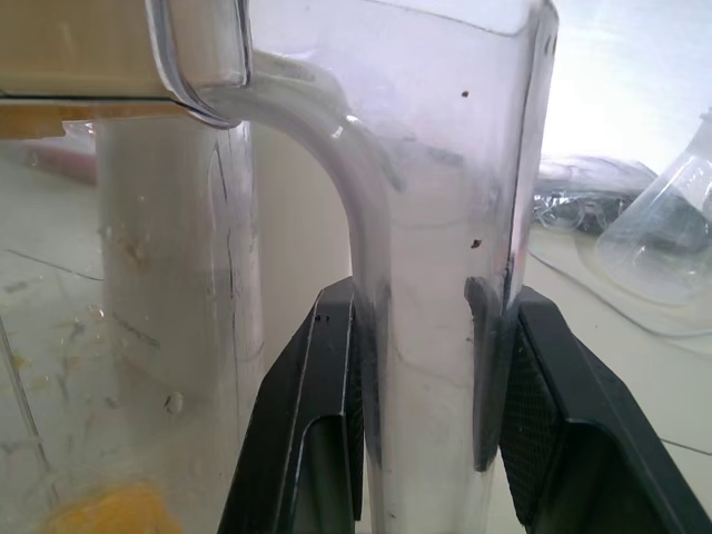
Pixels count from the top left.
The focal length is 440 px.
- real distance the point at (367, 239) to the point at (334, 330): 1.7 cm
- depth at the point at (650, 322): 37.1 cm
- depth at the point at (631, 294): 40.7 cm
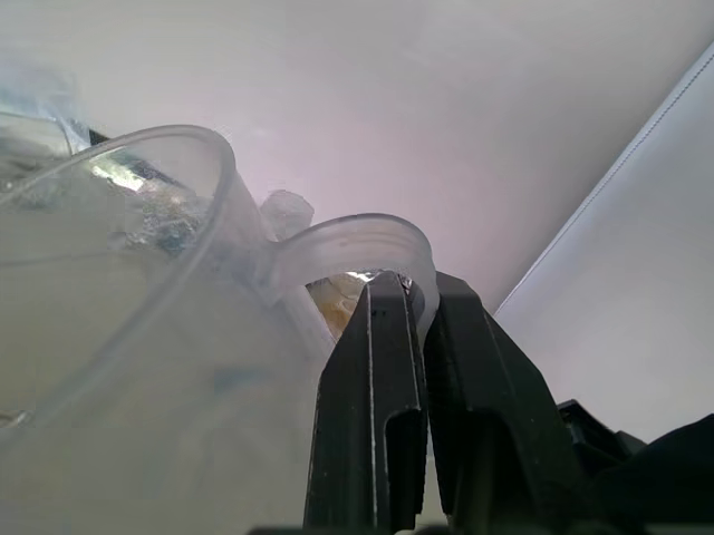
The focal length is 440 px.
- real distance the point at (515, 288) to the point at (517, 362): 80.9 cm
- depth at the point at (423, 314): 7.7 cm
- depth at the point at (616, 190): 71.8 cm
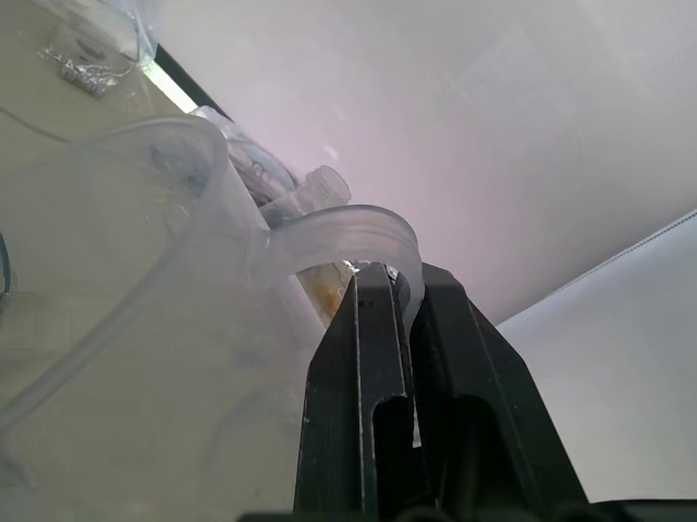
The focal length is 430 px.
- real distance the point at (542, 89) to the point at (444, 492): 69.2 cm
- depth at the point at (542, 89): 62.7 cm
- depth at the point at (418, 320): 7.6 cm
